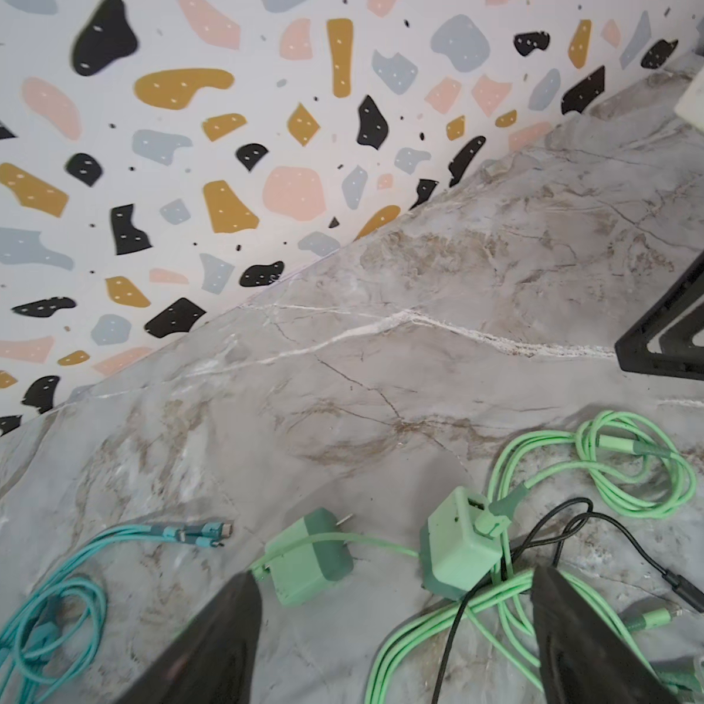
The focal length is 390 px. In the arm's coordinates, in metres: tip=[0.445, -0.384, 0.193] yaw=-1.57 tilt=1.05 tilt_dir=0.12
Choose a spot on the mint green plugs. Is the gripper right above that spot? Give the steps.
Mint green plugs: at (460, 551)
Spot straight below the gripper: (454, 614)
Error right in the image ≈ 0.009 m
Error up in the image ≈ 0.026 m
Image right, in the arm's axes = (cos(yaw), sin(yaw)) = (cos(-1.57), sin(-1.57)) = (0.001, -1.000)
Image up, in the arm's axes = (-sin(yaw), cos(yaw)) = (1.000, 0.001)
Move = error right × image right + error up × image up = 0.009 × (0.001, -1.000) + 0.026 × (1.000, 0.001) = (0.026, -0.009) m
Target = tip + move = (0.445, -0.384) + (0.026, -0.009) = (0.471, -0.393) m
Distance to move = √(0.026² + (-0.009)²) = 0.028 m
Lined up (within 0.02 m)? 0.028 ≥ 0.02, so no
